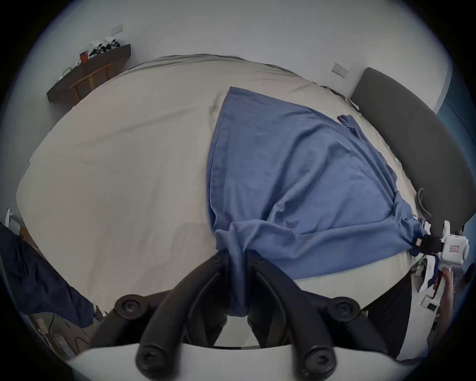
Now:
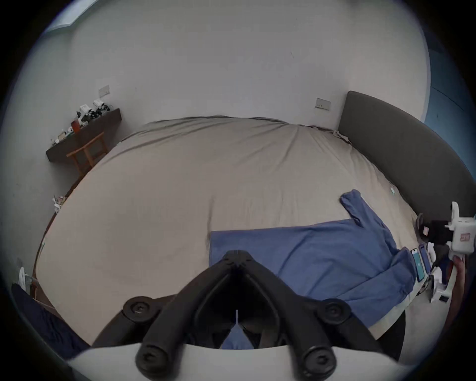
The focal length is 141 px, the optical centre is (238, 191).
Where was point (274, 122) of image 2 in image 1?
[288, 72]
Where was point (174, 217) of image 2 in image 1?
[179, 95]
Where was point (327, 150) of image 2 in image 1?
[337, 103]
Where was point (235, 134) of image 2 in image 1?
[249, 67]
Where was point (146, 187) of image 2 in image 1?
[153, 83]
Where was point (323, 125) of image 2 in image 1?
[337, 89]
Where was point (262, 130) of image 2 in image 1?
[275, 71]
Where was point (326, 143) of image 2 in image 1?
[337, 100]
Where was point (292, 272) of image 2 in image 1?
[305, 153]
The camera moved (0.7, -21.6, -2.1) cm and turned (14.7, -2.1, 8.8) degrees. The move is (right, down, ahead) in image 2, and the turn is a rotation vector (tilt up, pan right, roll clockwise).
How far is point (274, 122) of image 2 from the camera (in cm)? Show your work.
Match in image 1: (288, 72)
Lens distortion: too large to triangulate
Depth ≈ 112.5 cm
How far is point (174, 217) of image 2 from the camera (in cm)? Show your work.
Match in image 1: (179, 95)
Lens distortion: too large to triangulate
Depth ≈ 37.3 cm
